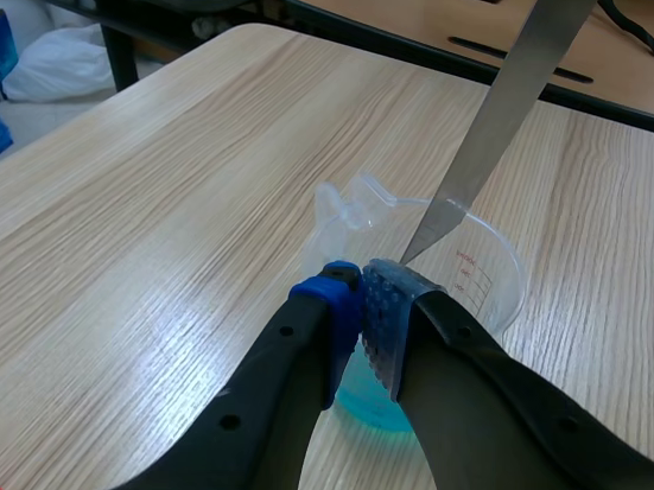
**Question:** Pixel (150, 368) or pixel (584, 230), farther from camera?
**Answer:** pixel (584, 230)

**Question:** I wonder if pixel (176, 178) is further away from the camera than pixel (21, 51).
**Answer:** no

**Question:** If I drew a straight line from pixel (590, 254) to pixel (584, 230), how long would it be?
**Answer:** 26 millimetres

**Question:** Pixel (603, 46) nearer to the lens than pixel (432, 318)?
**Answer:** no

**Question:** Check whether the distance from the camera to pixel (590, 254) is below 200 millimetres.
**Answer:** no

